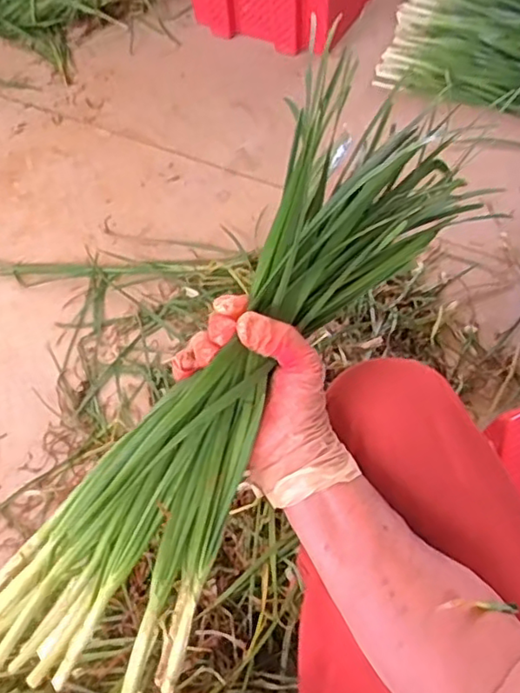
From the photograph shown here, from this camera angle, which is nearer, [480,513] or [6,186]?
[480,513]

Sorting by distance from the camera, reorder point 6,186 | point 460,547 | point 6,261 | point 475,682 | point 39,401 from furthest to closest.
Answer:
point 6,186 > point 6,261 > point 39,401 > point 460,547 > point 475,682

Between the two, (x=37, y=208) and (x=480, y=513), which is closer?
(x=480, y=513)

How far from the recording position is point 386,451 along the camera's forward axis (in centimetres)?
42.9

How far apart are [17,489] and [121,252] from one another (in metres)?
0.486

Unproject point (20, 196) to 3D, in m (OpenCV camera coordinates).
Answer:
(-0.488, -0.301, 1.279)

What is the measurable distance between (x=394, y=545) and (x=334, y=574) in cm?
4.5

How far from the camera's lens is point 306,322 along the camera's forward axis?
433 millimetres

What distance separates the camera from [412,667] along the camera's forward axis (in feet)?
1.164

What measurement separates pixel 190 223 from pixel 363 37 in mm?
799

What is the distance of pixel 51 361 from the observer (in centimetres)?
104.1

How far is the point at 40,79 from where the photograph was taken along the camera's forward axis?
4.992ft

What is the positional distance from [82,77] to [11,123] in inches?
8.44

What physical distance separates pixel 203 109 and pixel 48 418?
80.3 centimetres

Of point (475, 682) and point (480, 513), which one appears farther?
point (480, 513)

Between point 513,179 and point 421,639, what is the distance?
1088 millimetres

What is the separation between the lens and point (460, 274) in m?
1.096

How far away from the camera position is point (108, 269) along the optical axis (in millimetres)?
1144

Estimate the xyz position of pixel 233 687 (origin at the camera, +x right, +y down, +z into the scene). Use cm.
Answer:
(-3.2, 41.3, 70.8)

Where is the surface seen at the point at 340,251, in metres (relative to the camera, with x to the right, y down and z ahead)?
(0.058, -0.067, 0.448)

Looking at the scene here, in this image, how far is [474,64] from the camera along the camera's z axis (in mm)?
1357

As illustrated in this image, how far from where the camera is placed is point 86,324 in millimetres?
1083

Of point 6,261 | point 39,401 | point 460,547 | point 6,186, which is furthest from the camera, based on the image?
point 6,186
